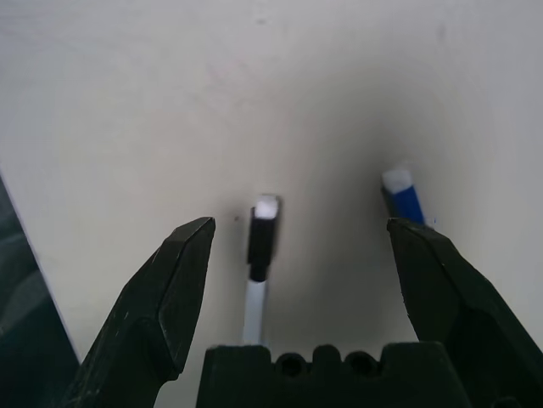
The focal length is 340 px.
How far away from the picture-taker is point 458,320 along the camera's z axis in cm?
7.8

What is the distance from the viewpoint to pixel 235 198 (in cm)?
14.8

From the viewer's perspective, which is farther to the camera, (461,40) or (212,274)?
(212,274)

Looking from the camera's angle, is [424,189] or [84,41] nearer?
[84,41]

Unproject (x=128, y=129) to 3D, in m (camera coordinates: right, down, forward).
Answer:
(-0.058, -0.030, 0.137)

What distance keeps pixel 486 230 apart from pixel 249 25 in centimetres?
14.0

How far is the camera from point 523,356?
2.51 inches

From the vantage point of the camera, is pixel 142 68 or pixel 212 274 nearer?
pixel 142 68

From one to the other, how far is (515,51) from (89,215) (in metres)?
0.191

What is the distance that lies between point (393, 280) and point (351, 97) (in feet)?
0.298

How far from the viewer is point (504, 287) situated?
168 mm

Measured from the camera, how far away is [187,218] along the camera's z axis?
0.151 m

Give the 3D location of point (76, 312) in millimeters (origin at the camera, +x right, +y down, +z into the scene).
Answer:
(-97, 55, 165)

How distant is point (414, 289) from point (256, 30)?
107 mm

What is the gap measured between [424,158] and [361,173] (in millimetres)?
28

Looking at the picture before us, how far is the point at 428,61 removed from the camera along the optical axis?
0.132 metres

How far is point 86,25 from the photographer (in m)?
0.124

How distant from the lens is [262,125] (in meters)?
0.138

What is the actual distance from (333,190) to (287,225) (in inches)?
1.04

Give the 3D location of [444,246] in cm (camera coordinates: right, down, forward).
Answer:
(5.0, 1.3, 9.5)

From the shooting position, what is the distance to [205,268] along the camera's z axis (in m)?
0.115
